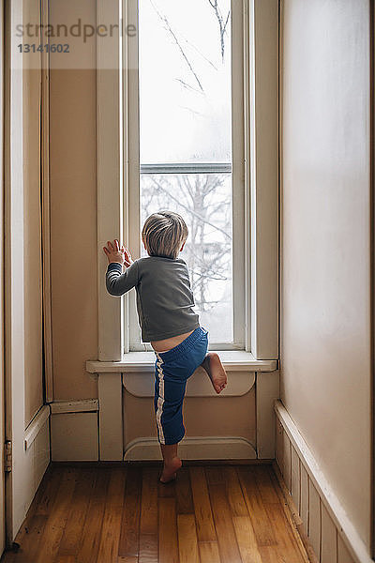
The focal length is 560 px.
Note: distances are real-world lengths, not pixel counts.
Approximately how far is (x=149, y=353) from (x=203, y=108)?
1.14 meters

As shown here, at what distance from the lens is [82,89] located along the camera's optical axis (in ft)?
7.81

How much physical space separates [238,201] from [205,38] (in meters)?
0.75

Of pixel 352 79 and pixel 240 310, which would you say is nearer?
pixel 352 79

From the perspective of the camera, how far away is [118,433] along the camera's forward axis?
245cm

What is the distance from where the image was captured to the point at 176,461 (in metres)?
2.29

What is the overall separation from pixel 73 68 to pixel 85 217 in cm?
63

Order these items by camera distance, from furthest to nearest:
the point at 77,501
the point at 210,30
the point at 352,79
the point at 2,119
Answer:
the point at 210,30
the point at 77,501
the point at 2,119
the point at 352,79

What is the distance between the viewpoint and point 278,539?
1870mm

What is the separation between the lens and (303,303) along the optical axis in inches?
77.5

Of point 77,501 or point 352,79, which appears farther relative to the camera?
point 77,501

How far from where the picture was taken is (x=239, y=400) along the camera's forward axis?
2467mm

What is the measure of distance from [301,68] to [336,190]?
64 centimetres

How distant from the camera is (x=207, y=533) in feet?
6.28

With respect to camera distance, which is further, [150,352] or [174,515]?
[150,352]

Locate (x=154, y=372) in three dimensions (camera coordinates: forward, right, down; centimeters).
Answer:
(241, -14, 39)

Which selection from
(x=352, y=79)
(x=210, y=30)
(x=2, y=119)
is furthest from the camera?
(x=210, y=30)

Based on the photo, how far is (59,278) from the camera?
7.96 ft

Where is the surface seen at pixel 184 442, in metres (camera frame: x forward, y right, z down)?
(2.47, -0.01, 0.71)

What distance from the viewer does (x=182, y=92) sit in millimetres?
2543

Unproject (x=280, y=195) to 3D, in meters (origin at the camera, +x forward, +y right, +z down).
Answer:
(2.36, 0.39, -0.36)

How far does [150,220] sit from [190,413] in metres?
0.86

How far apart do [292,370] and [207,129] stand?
1144 mm
